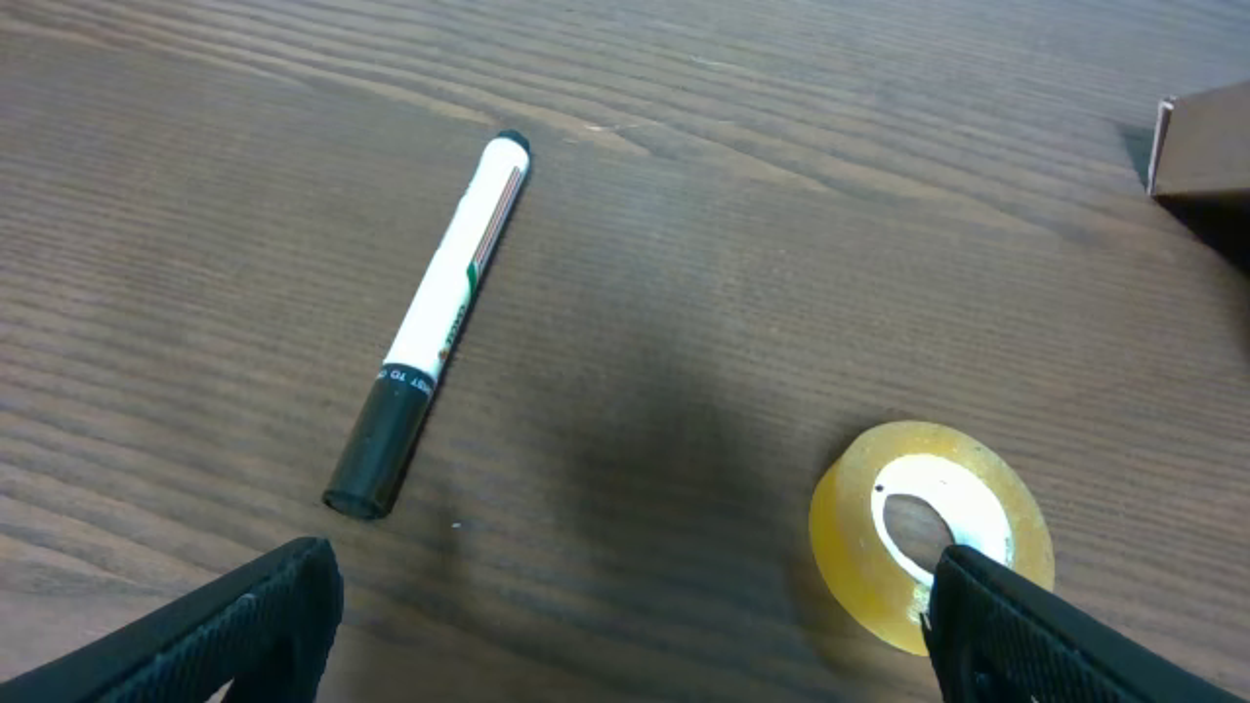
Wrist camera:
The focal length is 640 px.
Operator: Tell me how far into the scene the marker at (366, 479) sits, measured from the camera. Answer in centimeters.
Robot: around 15.6 cm
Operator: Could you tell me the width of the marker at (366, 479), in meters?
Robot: around 0.015 m
